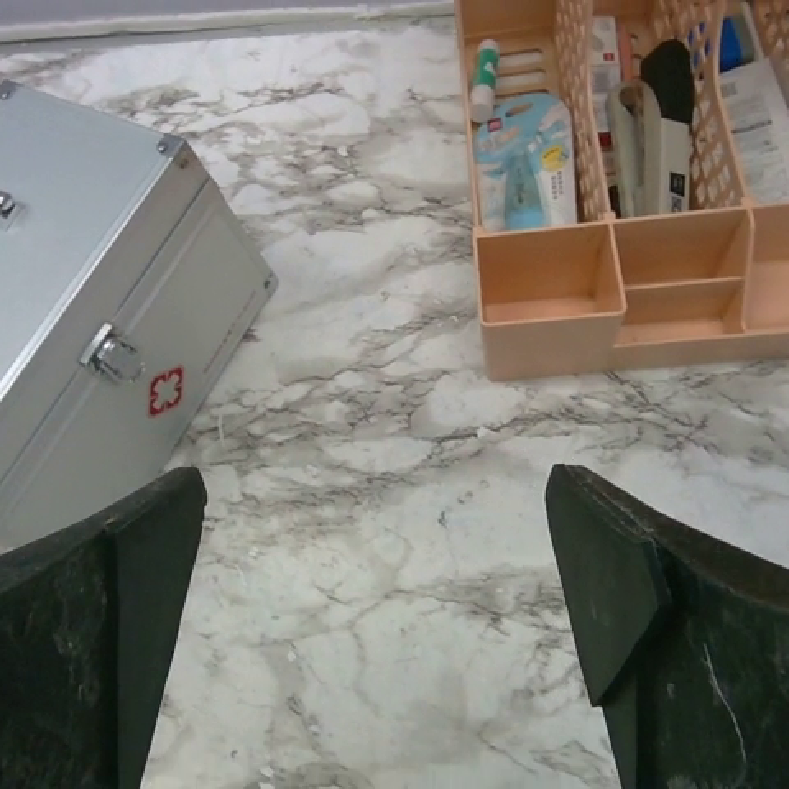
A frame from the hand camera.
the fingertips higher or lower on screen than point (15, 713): higher
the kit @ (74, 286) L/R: left
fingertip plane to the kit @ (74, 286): 18.9cm
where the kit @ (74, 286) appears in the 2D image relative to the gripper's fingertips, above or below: above
